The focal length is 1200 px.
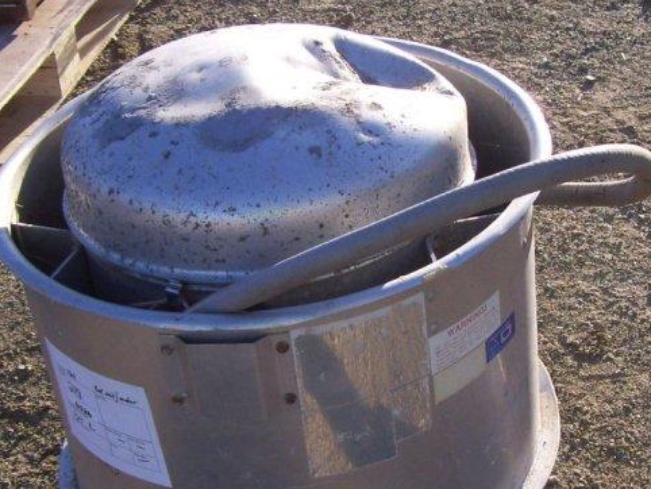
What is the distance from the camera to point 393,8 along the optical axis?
470cm

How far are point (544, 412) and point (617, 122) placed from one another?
5.76 ft

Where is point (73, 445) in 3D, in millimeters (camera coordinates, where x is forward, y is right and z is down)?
(2201, -451, 362)

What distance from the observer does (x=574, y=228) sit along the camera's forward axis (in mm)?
3492

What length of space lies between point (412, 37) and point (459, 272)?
2846mm

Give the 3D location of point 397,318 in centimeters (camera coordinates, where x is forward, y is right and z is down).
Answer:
(178, 11, 11)

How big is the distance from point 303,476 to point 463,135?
2.01 feet

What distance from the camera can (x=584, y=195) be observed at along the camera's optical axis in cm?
210

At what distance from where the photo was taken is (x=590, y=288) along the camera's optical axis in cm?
327

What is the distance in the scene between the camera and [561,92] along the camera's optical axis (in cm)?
412

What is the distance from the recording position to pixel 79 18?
4295 mm

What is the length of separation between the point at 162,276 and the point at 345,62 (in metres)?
0.49

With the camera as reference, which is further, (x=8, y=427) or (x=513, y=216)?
(x=8, y=427)

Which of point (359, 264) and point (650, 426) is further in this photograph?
point (650, 426)

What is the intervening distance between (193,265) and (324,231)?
0.21 m

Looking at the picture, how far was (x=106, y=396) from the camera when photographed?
1.94 metres

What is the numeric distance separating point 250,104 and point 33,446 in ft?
4.61

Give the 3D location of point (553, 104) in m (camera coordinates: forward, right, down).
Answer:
(4.06, 0.77, -0.47)

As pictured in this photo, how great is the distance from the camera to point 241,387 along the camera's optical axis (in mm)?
1782

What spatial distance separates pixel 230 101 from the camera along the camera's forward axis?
1.92 metres
